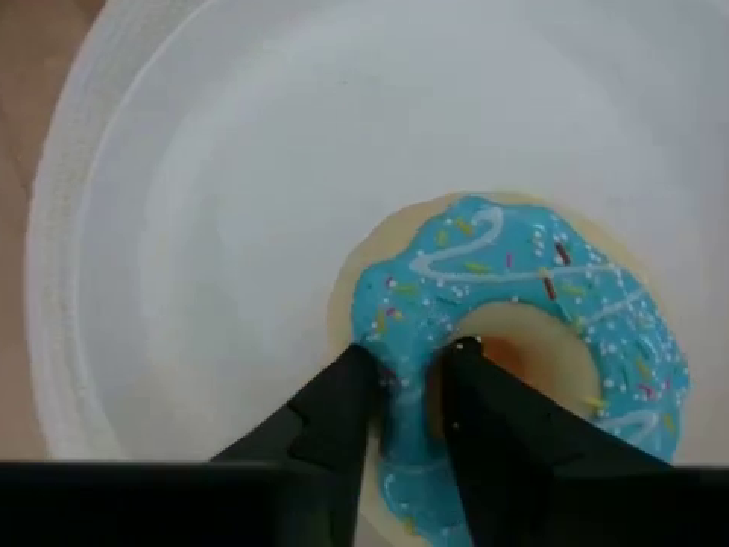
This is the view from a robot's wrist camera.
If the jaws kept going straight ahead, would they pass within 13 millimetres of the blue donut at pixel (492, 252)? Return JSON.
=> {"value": false}
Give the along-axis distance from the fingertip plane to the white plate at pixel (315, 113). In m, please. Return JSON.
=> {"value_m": 0.075}
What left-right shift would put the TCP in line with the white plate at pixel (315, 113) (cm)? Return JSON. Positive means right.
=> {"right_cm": -2.7}
